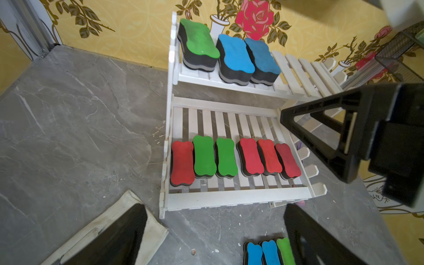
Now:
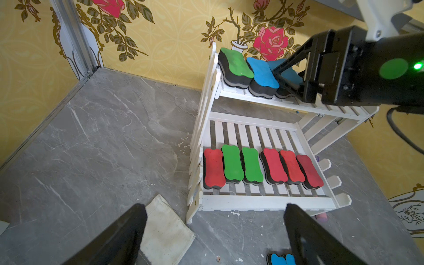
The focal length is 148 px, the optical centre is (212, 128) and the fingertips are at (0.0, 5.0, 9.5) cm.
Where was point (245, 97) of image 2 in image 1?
[210, 82]
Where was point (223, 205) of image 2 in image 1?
[191, 203]
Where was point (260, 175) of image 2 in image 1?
[235, 168]
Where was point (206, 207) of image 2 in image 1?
[171, 207]
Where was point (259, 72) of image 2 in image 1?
[231, 52]
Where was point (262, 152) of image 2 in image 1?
[239, 142]
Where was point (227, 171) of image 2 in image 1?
[197, 166]
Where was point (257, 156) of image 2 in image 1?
[233, 147]
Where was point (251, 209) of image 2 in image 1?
[223, 205]
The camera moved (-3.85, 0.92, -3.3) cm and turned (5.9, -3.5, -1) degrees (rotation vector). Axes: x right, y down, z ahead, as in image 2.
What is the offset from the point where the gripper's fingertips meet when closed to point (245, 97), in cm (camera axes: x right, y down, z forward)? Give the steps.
Same point in image 1: (210, 82)
Lens distortion: small
With the camera's turn undone = (210, 82) rotated by (-5.9, 3.5, 1) degrees = (220, 98)
Shift in x = 220 - 245 = -25 px
Pixels from centre = 220 - 212 = 8 px
Depth = (focal length * move right - pixels from centre * move ahead) / shift = (148 * (-3.85) - 8 * (-3.3)) / (-25) = (-569.8 - (-26.4)) / (-25) = -543.4 / (-25) = 21.7 cm
Right of the camera ≈ 4.8 cm
Down from the camera ≈ -4.3 cm
From the fingertips = (right, down, depth) - fingertips = (4.8, -4.3, 21.7) - (0.0, 5.0, 9.5) = (4.8, -9.3, 12.2) cm
Would the fingertips close on that exact spot? no
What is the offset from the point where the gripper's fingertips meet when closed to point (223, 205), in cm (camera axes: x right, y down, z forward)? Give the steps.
Same point in image 1: (191, 203)
Lens distortion: small
With the camera's turn undone = (191, 203) rotated by (-5.9, 3.5, 1) degrees = (198, 222)
Shift in x = 198 - 223 = -25 px
Pixels from centre = 198 - 212 = -14 px
Depth = (focal length * move right - pixels from centre * move ahead) / shift = (148 * (-3.85) - (-14) * (-3.3)) / (-25) = (-569.8 - 46.2) / (-25) = -616 / (-25) = 24.6 cm
Right of the camera ≈ 1.7 cm
Down from the camera ≈ 11.9 cm
From the fingertips = (right, down, depth) - fingertips = (1.7, 11.9, 24.6) - (0.0, 5.0, 9.5) = (1.7, 6.9, 15.1) cm
Would the fingertips close on that exact spot? no
